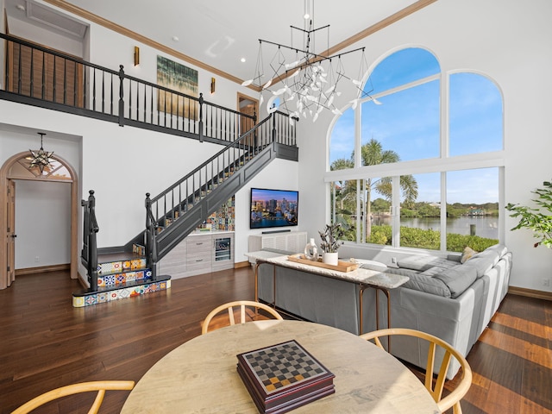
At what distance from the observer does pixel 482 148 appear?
4.80 metres

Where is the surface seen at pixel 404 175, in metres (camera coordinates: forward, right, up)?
(5.82, 2.86, 0.70)

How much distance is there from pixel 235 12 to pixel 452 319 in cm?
654

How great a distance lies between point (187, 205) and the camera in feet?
17.6

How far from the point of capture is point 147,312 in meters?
3.59

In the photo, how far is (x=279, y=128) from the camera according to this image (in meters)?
7.67

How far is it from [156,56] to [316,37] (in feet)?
13.2

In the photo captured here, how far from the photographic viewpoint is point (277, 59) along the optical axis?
7531mm

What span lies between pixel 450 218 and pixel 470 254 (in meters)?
0.95

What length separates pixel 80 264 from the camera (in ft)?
16.4

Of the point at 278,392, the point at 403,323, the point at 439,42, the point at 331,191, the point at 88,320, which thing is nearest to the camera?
the point at 278,392

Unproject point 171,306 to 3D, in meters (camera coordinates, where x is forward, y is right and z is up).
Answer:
(3.82, -1.53, -1.45)

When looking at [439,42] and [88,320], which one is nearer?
[88,320]

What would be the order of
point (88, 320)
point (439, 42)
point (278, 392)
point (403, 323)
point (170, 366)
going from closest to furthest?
point (278, 392) < point (170, 366) < point (403, 323) < point (88, 320) < point (439, 42)

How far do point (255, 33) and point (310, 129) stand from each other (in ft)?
9.05

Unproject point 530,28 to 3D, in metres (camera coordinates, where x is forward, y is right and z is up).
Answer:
(4.30, 4.18, 2.92)

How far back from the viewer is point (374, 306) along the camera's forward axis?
2.58 m

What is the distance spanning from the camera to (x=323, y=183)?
724 centimetres

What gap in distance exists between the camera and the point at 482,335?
9.70ft

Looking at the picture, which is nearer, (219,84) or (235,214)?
(235,214)

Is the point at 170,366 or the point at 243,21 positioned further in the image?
the point at 243,21

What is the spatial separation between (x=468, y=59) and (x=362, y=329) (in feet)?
17.6

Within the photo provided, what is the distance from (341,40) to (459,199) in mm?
4726
